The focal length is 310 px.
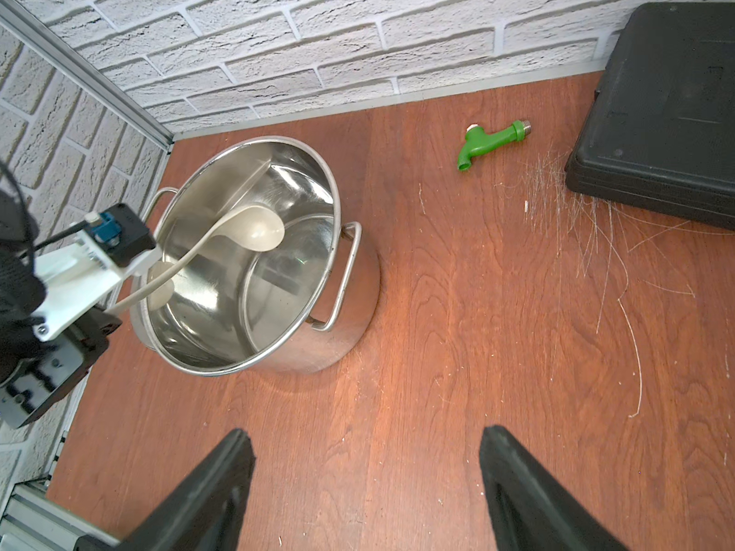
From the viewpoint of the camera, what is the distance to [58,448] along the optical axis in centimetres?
58.8

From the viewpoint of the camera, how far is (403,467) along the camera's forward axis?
371mm

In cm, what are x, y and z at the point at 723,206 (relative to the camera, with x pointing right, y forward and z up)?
(36.2, 31.1, 6.5)

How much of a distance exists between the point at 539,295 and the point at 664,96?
0.24 metres

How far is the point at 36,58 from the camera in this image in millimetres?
564

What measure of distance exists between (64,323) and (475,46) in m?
0.58

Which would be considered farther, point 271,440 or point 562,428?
point 271,440

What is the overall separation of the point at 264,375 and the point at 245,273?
163 mm

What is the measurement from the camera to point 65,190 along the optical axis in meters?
0.61

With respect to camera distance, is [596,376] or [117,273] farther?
[596,376]

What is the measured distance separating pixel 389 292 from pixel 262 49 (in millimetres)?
457

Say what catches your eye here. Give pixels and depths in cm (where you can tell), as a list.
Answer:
- reddish-brown wooden tabletop [420, 382]: 39.5 cm
- black plastic case [696, 119]: 32.2 cm
- cream-coloured plastic ladle [258, 231]

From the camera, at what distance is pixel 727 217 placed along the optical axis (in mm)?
320

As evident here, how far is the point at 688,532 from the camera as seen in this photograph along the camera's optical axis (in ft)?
0.92

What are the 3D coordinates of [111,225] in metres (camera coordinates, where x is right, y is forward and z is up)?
(-0.180, 0.219, 0.033)

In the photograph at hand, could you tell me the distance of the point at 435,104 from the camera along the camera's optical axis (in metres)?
0.53

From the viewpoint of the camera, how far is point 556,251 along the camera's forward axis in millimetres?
389

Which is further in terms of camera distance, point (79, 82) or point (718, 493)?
point (79, 82)
